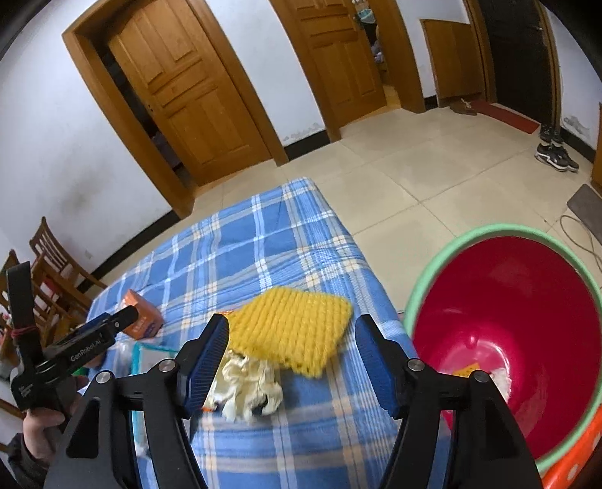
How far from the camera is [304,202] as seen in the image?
30.0 cm

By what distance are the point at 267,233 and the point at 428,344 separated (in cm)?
26.4

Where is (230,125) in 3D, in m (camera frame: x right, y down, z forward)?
(-0.547, -0.949, 1.645)

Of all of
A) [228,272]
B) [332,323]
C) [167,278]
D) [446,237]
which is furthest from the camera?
[446,237]

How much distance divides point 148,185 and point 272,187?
969 millimetres

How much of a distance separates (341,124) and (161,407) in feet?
7.137

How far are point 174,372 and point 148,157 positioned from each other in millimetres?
1845

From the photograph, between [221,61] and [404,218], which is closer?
[404,218]

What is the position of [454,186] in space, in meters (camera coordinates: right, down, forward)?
(0.764, -0.297, 0.976)

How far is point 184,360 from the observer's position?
0.072m

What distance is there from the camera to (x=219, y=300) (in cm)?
23.8

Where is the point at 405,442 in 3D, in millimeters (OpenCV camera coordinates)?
(28, 50, 40)

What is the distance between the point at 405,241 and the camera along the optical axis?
2.906ft

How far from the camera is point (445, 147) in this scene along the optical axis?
1215 mm

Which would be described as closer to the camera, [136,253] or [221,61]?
[221,61]

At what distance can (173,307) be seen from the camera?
0.255 metres

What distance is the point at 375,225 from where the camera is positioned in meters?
1.004

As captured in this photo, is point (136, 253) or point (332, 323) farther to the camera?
point (136, 253)

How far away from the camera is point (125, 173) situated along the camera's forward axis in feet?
4.436

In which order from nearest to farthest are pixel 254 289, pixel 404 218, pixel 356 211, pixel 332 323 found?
pixel 332 323 → pixel 254 289 → pixel 404 218 → pixel 356 211

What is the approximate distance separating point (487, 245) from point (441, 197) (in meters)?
0.937

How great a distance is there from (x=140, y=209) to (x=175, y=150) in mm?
619

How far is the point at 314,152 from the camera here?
1.685 metres
